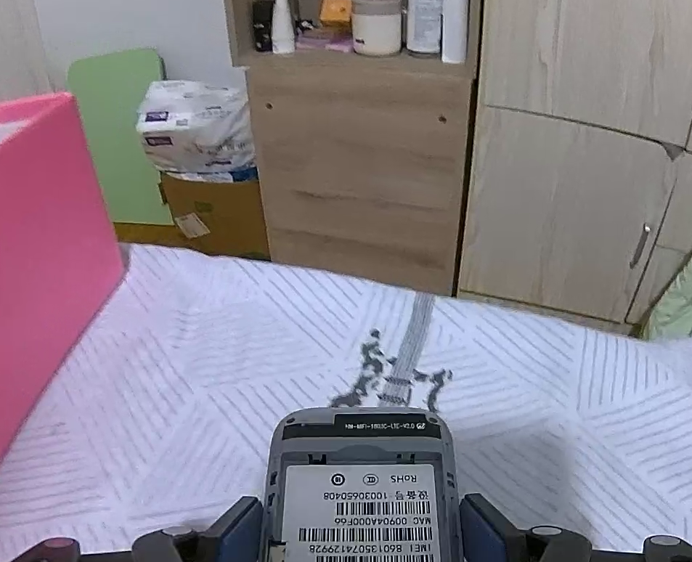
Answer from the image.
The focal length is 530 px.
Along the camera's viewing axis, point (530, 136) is 91 cm out.
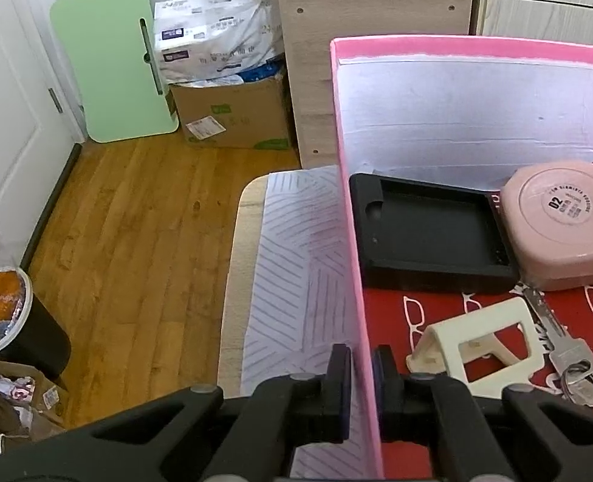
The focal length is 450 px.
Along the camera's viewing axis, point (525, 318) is 17 cm out.
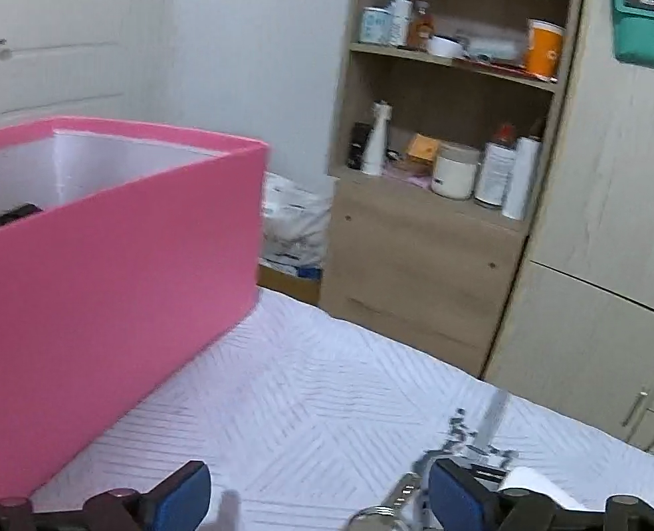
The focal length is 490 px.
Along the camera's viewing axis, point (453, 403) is 26 cm out.
